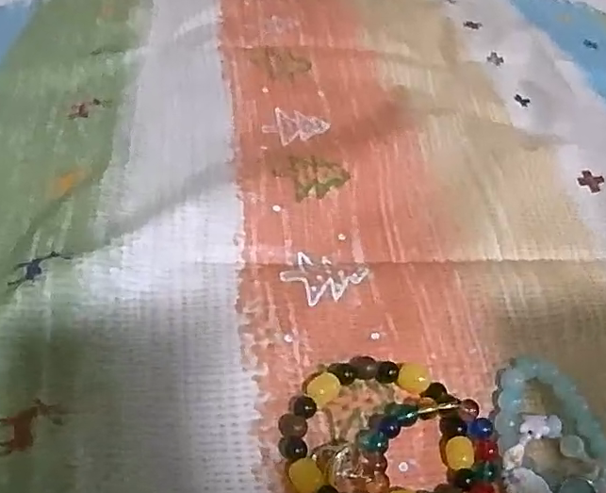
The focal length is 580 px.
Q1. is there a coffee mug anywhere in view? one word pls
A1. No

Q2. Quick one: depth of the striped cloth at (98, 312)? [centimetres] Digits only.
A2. 25.7

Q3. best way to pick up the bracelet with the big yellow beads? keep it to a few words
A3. Grip gently, don't stretch the string

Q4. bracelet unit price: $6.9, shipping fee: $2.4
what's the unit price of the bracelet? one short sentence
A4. The bracelet's unit price is $6.9.

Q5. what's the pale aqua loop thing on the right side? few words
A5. A beaded bracelet

